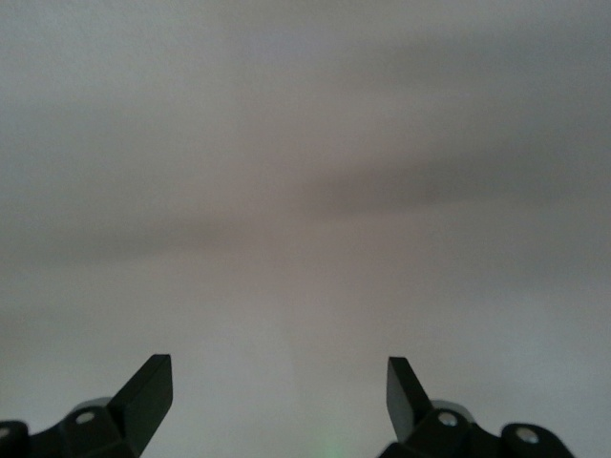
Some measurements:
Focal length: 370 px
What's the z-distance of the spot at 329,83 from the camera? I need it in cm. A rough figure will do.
The camera is 30 centimetres from the spot at 329,83.

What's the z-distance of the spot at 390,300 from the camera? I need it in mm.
Approximately 404 millimetres.

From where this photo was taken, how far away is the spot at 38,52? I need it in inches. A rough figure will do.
It's roughly 11 inches from the lens.

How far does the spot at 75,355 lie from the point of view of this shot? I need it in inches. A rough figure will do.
The depth is 17 inches.

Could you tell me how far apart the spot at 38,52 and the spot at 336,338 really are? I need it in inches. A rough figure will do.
Just about 15 inches.

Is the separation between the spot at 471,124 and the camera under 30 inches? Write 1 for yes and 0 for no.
1

